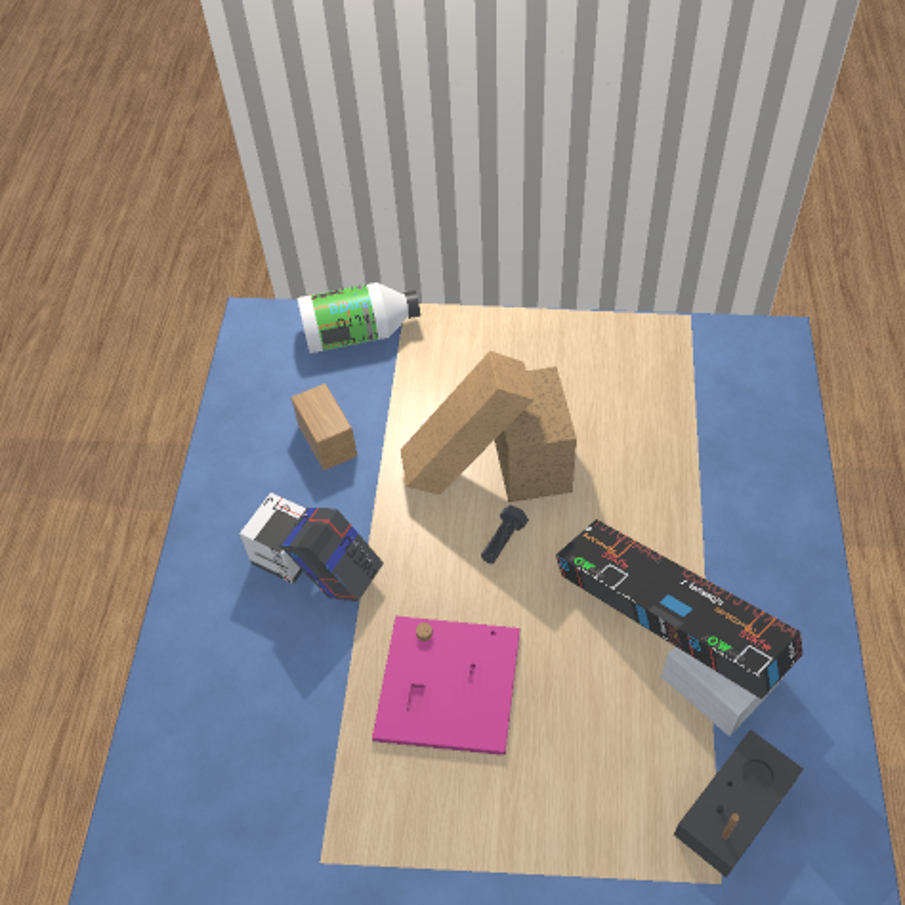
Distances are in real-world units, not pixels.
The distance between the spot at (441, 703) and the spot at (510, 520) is 200 mm.
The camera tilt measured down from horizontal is 54°.
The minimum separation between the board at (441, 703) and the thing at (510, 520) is 66 mm.
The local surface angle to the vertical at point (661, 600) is 70°.
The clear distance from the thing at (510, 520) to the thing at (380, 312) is 260 mm.
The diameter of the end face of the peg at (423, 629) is 15 mm.
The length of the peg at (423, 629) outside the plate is 9 mm.
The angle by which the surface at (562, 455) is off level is 90°.
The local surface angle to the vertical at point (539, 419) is 90°.
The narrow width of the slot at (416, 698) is 13 mm.
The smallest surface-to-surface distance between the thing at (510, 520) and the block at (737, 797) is 288 mm.
